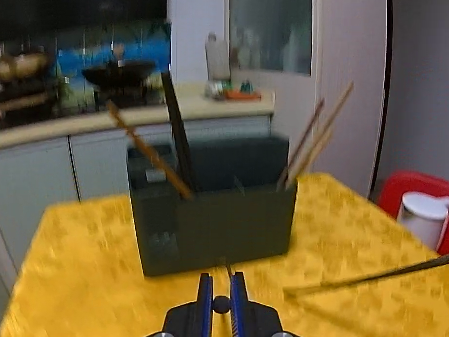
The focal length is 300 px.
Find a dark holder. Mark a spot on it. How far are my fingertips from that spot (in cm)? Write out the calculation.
Where the fingertips would meet: pixel (216, 288), depth ≈ 13.1 cm
Dark holder: pixel (238, 217), depth ≈ 37.5 cm
Ahead = object depth - fingertip depth = 37.5 - 13.1 = 24.4 cm
Right of the fingertips ≈ 2.7 cm
Down from the fingertips ≈ -2.6 cm
Distance = √(ahead² + right² + down²) = √(24.4² + 2.7² + (-2.6)²) = 24.7 cm
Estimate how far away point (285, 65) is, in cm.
97.7
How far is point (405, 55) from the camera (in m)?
1.704
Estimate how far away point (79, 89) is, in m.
1.323
